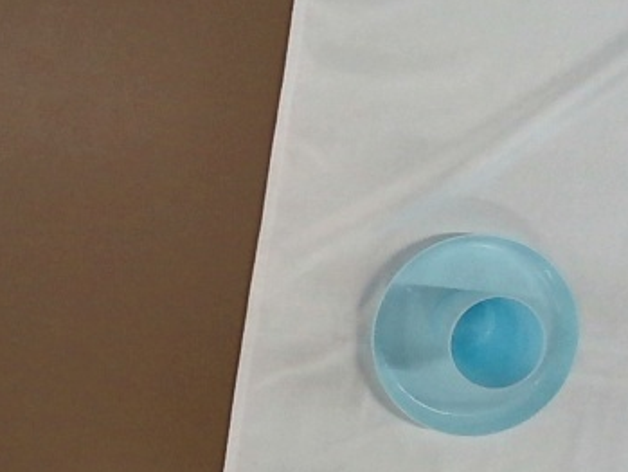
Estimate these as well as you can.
A straight line from the plate @ [411, 348] to the cup @ [497, 344] would be 73 millimetres long.
Relative to the camera, the spot at pixel [247, 96] sits at a depth of 611 millimetres.
The distance between the lens and the plate @ [411, 348] is 647 millimetres.
The cup @ [497, 344] has a depth from the camera of 631 millimetres.
The spot at pixel [373, 191] and the spot at pixel [222, 281] sit about 157 millimetres from each other.
The direct distance between the spot at pixel [247, 96] and the spot at pixel [96, 460] works out to 361 millimetres.
